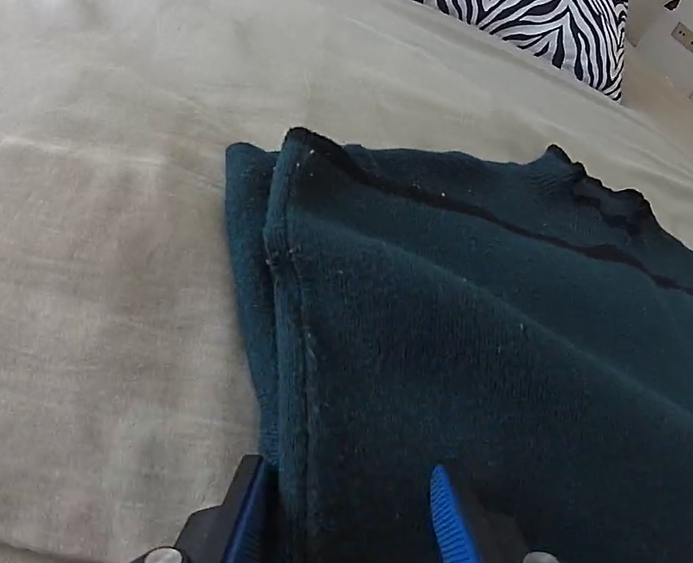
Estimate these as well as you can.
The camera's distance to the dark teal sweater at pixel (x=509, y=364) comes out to 16 cm.
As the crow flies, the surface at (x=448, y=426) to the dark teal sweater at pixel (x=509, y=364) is 4 cm.
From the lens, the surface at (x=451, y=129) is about 31 cm away.
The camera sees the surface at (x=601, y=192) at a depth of 32 cm.
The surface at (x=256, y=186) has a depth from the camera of 19 cm.
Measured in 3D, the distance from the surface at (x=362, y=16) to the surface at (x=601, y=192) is 28 cm.
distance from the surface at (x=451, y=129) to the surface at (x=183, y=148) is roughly 18 cm
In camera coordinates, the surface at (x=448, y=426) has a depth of 14 cm.
